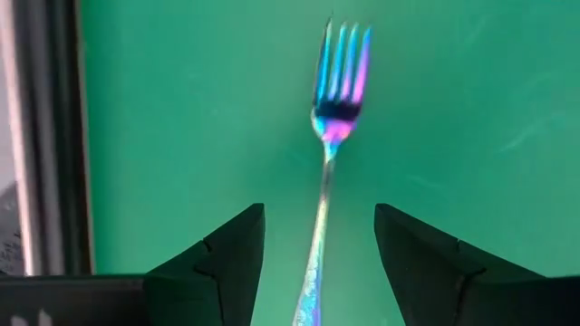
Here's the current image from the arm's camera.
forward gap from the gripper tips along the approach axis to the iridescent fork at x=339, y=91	5 centimeters
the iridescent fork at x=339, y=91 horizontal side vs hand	right
